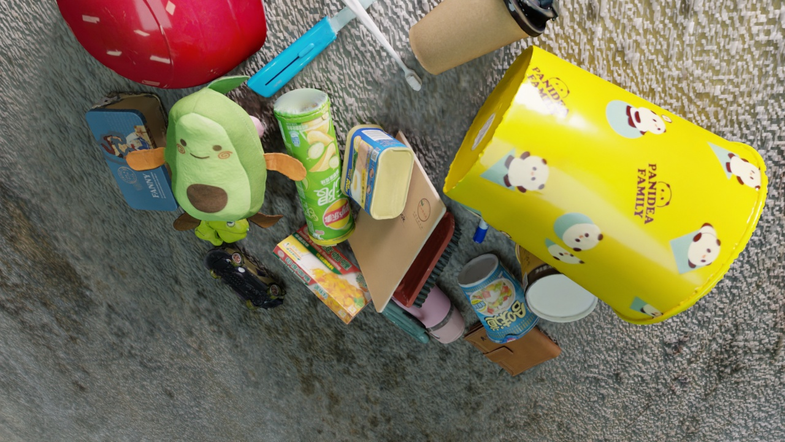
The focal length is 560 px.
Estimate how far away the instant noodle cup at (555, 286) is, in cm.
77.4
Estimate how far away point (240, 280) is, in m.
0.938
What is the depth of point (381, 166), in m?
0.693
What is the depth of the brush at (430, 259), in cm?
80.2
